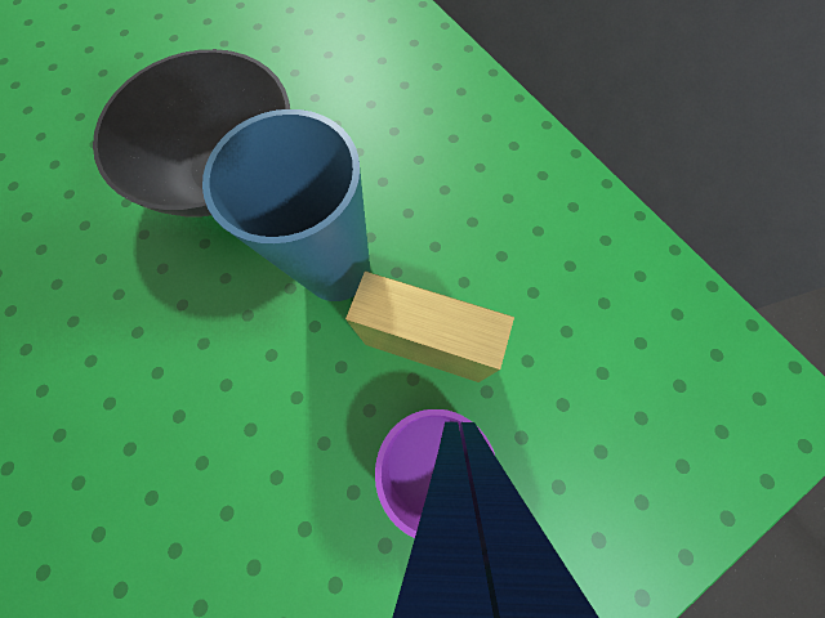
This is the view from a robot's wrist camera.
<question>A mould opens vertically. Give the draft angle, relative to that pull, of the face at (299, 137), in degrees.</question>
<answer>6 deg</answer>
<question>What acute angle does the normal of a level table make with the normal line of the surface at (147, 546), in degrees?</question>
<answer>0 deg</answer>
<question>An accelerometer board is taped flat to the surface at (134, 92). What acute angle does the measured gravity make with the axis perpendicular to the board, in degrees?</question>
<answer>76 deg</answer>
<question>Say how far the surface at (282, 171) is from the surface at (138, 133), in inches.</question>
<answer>6 inches</answer>
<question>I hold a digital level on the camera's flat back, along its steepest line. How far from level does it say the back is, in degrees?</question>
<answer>17 deg</answer>
